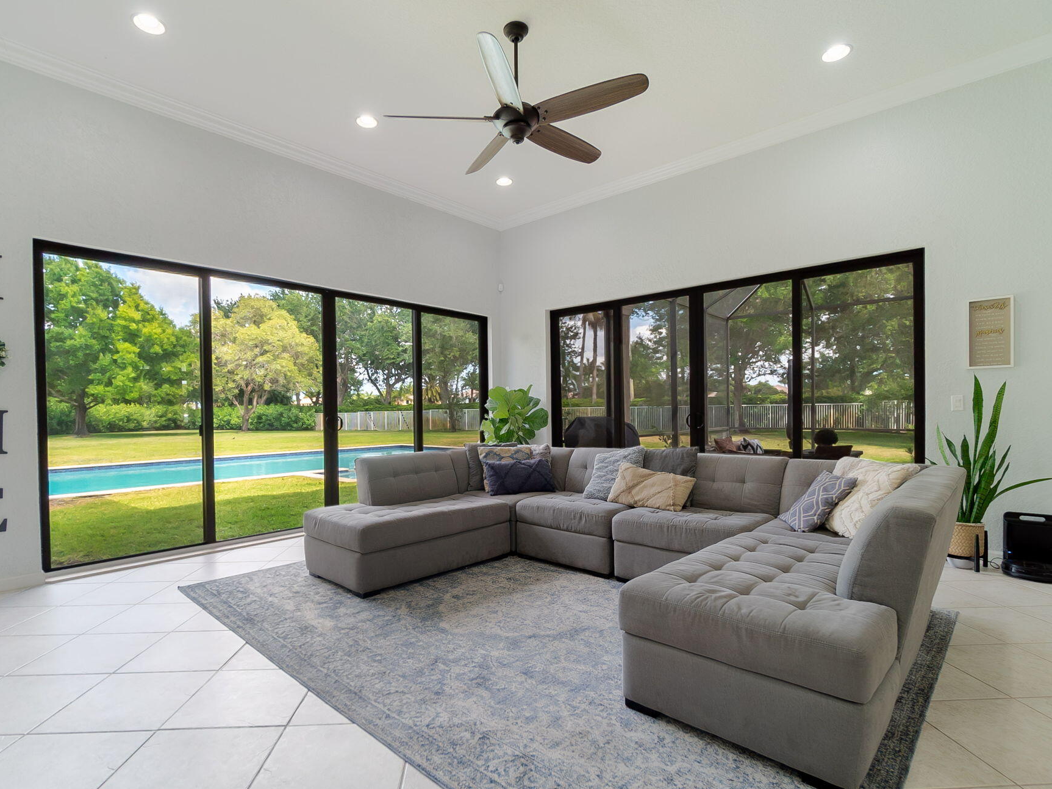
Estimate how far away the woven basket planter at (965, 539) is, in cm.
349.2
